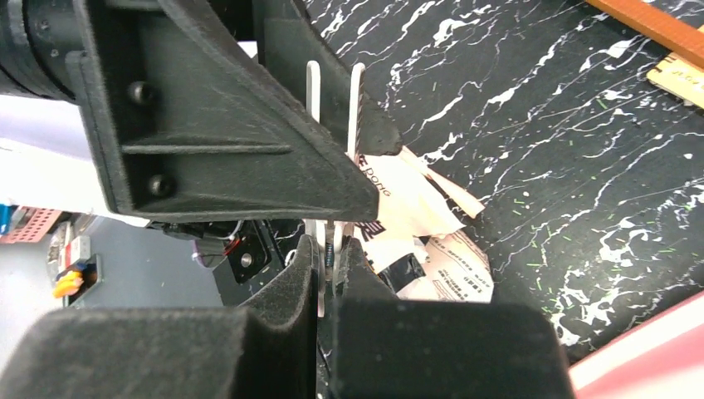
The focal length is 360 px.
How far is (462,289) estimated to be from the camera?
28.5 centimetres

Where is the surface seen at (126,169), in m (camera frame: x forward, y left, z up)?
(0.109, 0.069, 0.010)

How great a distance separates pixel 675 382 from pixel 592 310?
0.130 meters

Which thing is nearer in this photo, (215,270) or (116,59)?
(116,59)

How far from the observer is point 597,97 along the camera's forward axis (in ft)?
1.139

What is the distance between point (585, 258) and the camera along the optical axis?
1.059 ft

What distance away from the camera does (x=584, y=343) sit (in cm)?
31.0

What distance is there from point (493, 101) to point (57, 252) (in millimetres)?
990

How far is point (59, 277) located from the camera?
0.785 metres

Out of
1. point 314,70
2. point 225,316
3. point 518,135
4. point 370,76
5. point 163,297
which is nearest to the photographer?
point 225,316

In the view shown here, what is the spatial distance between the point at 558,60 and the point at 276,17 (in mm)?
331

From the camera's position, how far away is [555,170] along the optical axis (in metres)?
0.352

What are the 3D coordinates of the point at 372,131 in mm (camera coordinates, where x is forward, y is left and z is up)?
(179, -10, 36)

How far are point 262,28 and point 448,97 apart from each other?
0.306m

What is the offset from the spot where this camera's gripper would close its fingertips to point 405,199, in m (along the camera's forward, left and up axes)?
(0.153, -0.052, 0.021)

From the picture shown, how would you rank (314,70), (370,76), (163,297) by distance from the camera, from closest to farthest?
(314,70)
(370,76)
(163,297)

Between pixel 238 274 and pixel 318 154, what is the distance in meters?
0.472

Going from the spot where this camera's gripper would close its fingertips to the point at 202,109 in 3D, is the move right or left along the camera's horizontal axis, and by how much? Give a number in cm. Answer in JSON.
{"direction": "left", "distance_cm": 3.9}

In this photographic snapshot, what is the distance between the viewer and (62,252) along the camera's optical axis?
82.3cm

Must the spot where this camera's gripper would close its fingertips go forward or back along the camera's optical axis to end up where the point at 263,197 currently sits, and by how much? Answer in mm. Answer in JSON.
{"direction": "back", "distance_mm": 26}

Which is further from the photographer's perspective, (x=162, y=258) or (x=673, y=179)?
(x=162, y=258)

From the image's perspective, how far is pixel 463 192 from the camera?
1.062 ft

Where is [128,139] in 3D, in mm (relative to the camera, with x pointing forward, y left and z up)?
(107, 68, 19)

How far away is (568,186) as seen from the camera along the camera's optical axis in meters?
0.343

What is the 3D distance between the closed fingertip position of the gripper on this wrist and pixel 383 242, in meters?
0.111

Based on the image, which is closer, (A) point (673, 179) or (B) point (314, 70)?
(B) point (314, 70)

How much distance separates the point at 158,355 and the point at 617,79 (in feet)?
1.420
